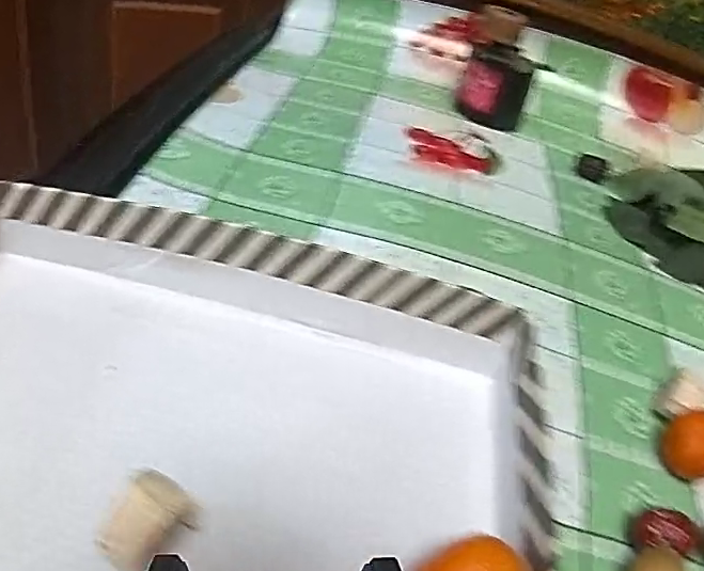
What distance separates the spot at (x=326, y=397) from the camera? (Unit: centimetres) 24.0 cm.
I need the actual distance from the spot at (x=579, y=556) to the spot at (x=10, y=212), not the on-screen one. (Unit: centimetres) 25.9 cm.
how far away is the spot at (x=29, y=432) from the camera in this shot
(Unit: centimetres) 19.5 cm.
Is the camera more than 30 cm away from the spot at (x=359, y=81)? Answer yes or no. Yes.
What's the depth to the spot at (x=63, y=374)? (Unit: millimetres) 217 mm.
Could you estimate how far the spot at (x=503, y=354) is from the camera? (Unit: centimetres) 26.2 cm.
